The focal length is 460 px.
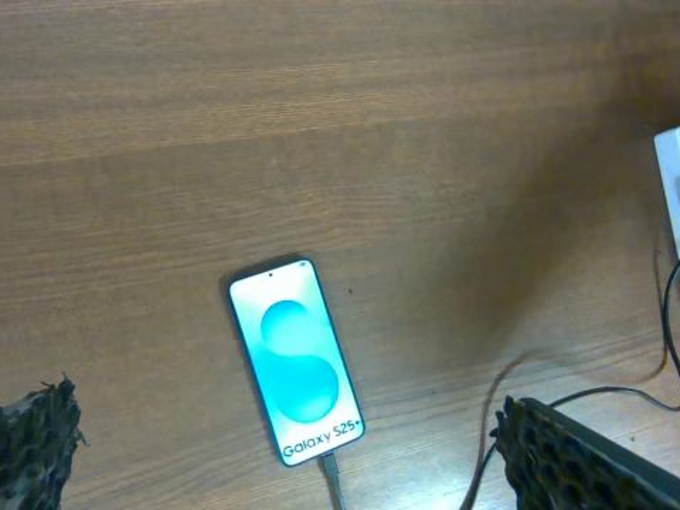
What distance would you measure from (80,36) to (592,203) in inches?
20.16

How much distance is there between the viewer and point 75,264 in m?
0.333

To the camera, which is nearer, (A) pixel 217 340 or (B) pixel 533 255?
(A) pixel 217 340

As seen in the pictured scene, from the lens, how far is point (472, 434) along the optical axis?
43.3 cm

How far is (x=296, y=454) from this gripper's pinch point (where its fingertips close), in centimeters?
30.4

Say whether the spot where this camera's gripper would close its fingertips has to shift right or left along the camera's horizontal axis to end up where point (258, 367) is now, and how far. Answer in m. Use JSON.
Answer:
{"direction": "left", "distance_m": 0.056}

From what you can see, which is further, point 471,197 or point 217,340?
point 471,197

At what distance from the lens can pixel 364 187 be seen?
42.0 cm

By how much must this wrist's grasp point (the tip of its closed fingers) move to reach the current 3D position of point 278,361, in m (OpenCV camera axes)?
(-0.040, 0.052, 0.274)

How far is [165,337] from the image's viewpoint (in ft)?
1.149

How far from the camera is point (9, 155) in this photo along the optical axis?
12.76 inches

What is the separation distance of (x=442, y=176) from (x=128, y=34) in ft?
0.994

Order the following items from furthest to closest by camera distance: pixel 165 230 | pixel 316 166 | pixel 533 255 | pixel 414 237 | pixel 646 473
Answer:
pixel 533 255 → pixel 414 237 → pixel 316 166 → pixel 165 230 → pixel 646 473

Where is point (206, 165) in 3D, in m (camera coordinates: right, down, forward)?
(-0.111, -0.075, 0.374)

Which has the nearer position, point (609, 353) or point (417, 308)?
point (417, 308)

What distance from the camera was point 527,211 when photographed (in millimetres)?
477

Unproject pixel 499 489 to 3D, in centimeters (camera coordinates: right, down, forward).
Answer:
(14.6, 21.6, 43.6)

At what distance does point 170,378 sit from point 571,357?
1.261 ft

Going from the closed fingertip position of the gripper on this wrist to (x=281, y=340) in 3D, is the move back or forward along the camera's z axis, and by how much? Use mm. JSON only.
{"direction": "forward", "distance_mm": 276}

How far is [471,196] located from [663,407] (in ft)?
1.013

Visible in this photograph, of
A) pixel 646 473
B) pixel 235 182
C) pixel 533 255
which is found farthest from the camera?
pixel 533 255

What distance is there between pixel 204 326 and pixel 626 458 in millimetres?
326

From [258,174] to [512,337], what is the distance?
28.5cm

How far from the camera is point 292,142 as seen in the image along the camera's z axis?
40.1cm

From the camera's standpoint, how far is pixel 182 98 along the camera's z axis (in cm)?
37.2

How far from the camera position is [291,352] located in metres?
0.372

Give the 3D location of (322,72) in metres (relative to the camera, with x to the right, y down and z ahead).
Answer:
(-0.017, -0.165, 0.416)
